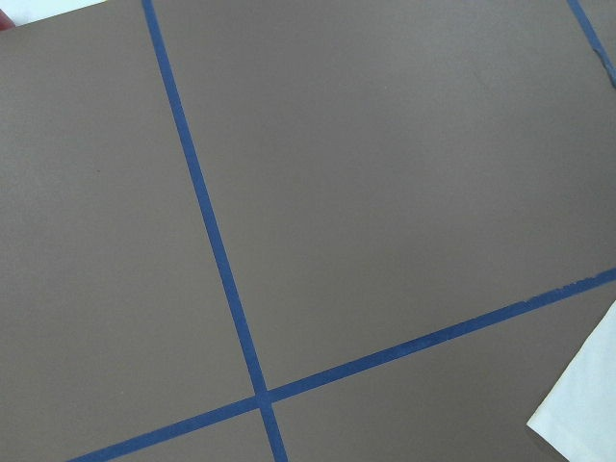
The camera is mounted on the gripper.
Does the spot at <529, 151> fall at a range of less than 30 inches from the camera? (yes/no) yes
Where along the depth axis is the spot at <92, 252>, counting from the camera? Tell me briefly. The camera is 15.2 inches from the spot at <92, 252>.
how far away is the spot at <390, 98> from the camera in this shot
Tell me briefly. Roughly 16.5 inches.
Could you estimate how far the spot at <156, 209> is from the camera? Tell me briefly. I'd say 15.5 inches.
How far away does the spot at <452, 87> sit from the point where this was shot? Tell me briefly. Its depth is about 16.6 inches.
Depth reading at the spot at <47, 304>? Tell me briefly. It's 14.8 inches away.
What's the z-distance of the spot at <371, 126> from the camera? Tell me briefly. 16.3 inches.
